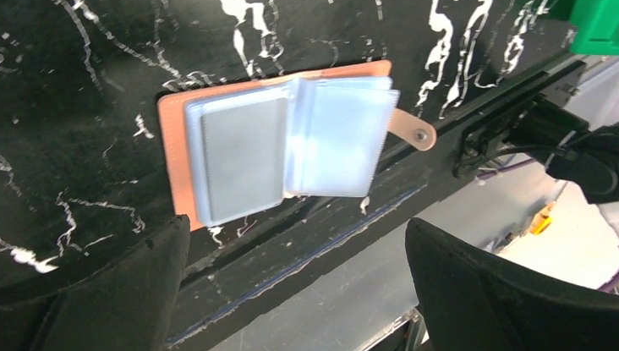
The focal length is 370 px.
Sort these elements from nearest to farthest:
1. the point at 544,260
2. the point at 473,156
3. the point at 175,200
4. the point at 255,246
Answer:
the point at 175,200 → the point at 255,246 → the point at 473,156 → the point at 544,260

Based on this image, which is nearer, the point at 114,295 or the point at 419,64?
the point at 114,295

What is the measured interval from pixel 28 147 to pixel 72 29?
6.1 cm

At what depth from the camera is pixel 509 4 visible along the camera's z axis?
30.1 cm

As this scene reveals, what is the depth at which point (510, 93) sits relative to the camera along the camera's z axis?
1.317 ft

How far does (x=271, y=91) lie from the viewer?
212 millimetres

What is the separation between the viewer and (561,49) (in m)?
0.403

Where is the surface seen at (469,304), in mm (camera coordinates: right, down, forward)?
(41, 33, 94)

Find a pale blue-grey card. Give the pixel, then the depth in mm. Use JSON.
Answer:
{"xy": [240, 155], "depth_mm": 227}

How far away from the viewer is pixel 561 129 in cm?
39.2

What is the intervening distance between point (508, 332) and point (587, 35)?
373 mm

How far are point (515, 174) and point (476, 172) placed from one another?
0.142 m

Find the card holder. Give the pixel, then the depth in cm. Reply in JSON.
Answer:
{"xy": [171, 151], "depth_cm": 20.6}

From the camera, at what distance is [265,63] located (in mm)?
210

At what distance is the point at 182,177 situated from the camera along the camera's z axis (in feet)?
0.723

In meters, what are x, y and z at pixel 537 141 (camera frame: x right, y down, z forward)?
(0.254, -0.038, 0.411)

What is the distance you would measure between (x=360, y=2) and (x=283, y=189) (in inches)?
5.25

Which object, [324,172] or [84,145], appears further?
[324,172]

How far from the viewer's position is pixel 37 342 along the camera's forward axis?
2.48 inches
